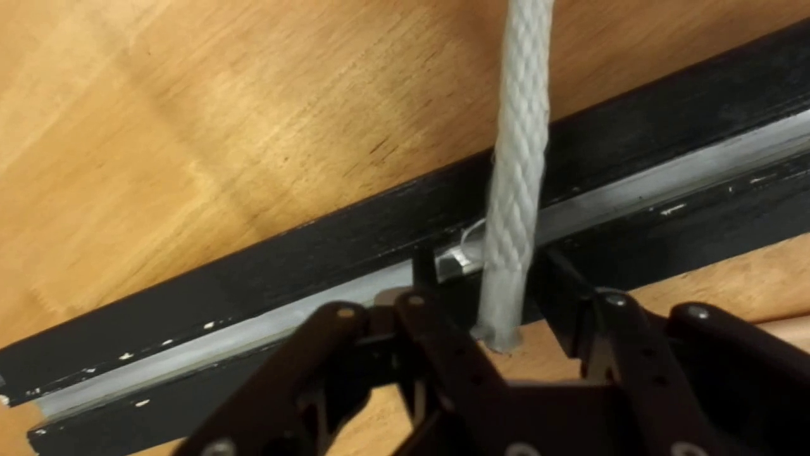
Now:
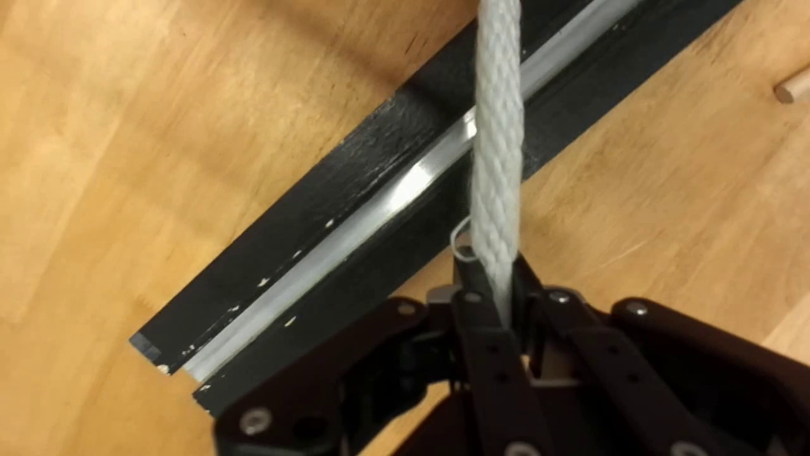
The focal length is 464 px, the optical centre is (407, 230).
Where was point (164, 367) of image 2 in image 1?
[5, 399]
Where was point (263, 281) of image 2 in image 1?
[126, 355]
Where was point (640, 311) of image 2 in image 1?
on the gripper
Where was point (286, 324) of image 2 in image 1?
[137, 404]
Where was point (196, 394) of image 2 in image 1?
[30, 434]
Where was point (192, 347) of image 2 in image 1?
[38, 390]
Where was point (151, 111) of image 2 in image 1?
[95, 117]
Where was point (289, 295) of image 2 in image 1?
[149, 377]
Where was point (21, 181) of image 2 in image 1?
out of view
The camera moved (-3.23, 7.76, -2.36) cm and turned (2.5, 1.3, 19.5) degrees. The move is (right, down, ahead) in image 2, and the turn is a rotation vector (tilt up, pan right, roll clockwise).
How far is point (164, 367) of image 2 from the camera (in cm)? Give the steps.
In image 1: (5, 399)
Lens distortion: small
With the camera's turn undone = (5, 399) rotated by (-2.5, -1.3, -19.5) degrees = (64, 558)
Shift in y = 558 − 367 = 191 px
Pixels from centre = 558 − 230 = 328 px
Depth = (focal length × move down − pixels from centre × move ahead) ÷ shift = (464 × 7.76 − 328 × (-2.36)) ÷ 191 = (3600.64 − (-774.08)) ÷ 191 = 4374.72 ÷ 191 = 22.9 cm
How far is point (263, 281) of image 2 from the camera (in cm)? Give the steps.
In image 1: (126, 355)
Lens distortion: small
With the camera's turn undone = (126, 355) rotated by (-2.5, -1.3, -19.5) degrees = (170, 470)
Shift in y = 470 − 281 = 189 px
Pixels from centre = 470 − 230 = 240 px
Depth = (focal length × move down − pixels from centre × move ahead) ÷ shift = (464 × 7.76 − 240 × (-2.36)) ÷ 189 = (3600.64 − (-566.4)) ÷ 189 = 4167.04 ÷ 189 = 22.0 cm
